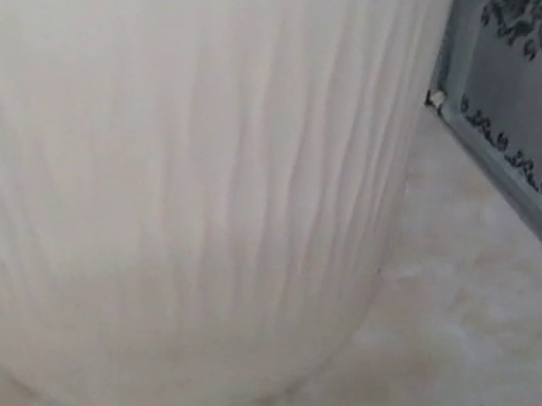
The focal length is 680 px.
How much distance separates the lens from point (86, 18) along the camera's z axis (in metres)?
0.156

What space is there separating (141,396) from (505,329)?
18.0 cm

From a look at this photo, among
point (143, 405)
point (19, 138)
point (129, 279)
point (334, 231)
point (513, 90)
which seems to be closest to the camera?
point (19, 138)

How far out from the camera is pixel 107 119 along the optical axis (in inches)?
6.98

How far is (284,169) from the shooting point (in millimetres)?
208

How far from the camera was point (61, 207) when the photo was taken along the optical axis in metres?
0.200

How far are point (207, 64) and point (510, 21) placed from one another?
15.34 inches

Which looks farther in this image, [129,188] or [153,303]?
[153,303]

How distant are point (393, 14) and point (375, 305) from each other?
0.187 meters

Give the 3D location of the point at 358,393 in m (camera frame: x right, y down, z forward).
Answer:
(0.039, 0.085, 0.306)

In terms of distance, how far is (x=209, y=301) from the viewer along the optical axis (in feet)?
0.782

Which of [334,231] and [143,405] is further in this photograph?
[143,405]

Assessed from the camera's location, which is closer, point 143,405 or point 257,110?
point 257,110

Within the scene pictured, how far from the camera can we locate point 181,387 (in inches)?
10.72

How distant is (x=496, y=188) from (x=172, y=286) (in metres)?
0.266

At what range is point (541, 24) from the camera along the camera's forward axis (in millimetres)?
467

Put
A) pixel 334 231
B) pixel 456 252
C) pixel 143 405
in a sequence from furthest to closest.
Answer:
pixel 456 252, pixel 143 405, pixel 334 231

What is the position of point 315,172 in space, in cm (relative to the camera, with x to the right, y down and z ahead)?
(1.4, -1.0, 21.6)

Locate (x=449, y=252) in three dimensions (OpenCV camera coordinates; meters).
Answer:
(0.099, 0.027, 0.380)

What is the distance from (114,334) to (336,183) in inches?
3.84

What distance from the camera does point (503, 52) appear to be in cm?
51.3

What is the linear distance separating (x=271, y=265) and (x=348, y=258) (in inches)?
1.66

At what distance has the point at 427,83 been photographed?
24.6 cm
